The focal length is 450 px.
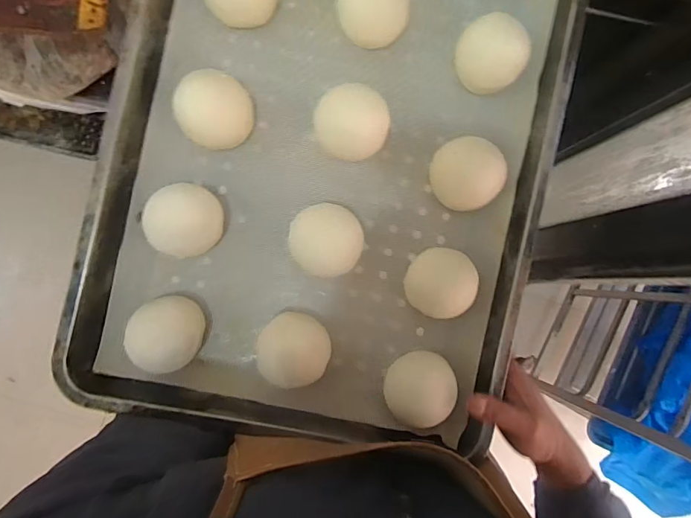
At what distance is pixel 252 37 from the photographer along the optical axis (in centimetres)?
44.1

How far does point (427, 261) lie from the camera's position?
1.398 ft

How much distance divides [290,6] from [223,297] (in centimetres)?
29.4

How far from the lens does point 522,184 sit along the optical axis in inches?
16.73

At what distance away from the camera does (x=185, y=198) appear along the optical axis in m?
0.41

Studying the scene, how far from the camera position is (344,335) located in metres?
0.45

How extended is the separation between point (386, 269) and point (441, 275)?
0.187 ft

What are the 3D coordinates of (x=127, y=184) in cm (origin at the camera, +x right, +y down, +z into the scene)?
(-20.3, -7.0, 42.5)

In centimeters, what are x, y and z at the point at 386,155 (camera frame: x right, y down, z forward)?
(4.1, -10.4, 44.9)

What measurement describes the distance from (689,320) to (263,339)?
117.1 cm

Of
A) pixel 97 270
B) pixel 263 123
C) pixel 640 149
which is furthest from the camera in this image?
pixel 640 149

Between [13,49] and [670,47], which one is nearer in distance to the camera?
[670,47]

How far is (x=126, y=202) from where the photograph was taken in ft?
1.40

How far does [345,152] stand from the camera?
0.42 meters

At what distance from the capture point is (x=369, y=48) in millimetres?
436

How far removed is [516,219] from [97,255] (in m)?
0.39

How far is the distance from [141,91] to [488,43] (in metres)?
0.32

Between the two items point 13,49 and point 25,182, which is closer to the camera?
point 13,49

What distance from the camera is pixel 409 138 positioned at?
1.489 ft

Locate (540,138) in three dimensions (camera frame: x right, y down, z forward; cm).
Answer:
(18.2, -11.2, 41.2)

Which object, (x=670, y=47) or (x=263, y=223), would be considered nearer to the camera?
(x=263, y=223)

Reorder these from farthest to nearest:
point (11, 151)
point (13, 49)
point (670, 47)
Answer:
point (11, 151), point (13, 49), point (670, 47)

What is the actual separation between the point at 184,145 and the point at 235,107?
0.07 meters
